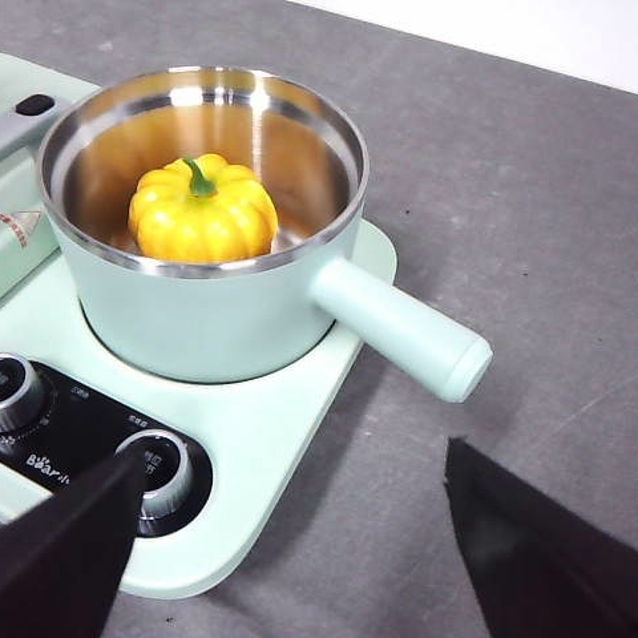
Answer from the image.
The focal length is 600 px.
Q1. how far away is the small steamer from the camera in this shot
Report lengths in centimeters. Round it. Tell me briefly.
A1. Estimated at 26 centimeters.

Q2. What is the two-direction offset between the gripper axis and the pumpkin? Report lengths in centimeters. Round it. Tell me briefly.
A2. Go 5 centimeters left and 1 centimeter up.

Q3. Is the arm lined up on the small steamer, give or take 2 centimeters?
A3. no

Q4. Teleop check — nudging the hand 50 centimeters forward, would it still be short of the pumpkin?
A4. no

